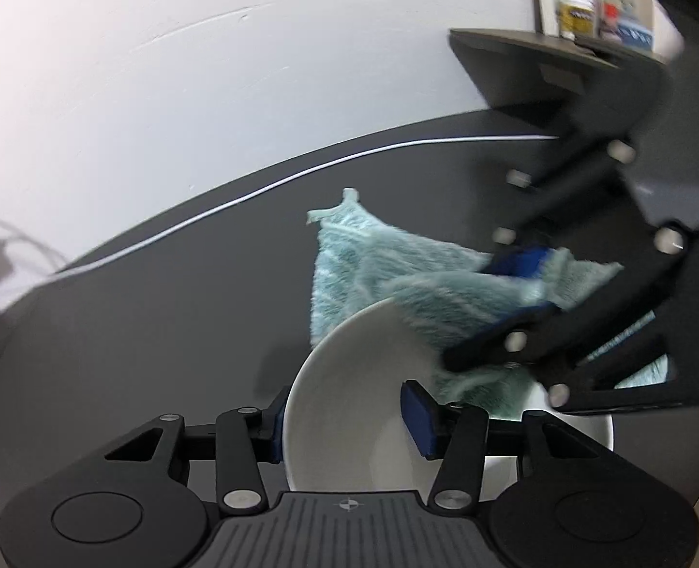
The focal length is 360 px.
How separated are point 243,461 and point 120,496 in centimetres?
3.0

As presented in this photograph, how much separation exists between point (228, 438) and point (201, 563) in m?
0.044

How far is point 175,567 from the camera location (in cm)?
3.8

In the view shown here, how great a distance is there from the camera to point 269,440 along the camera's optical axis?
94 millimetres

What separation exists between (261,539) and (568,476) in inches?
2.40

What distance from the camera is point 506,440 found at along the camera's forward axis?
86 millimetres

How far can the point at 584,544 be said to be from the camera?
0.038 meters

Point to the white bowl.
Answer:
[345, 379]

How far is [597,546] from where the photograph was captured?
0.121 ft

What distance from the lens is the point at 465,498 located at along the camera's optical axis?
0.058 metres

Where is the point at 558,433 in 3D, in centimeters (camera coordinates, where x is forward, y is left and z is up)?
(7.8, -5.5, -3.9)

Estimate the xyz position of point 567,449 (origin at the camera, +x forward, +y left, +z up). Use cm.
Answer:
(7.2, -5.5, -4.1)

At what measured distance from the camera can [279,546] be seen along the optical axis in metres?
0.045

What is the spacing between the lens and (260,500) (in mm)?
58
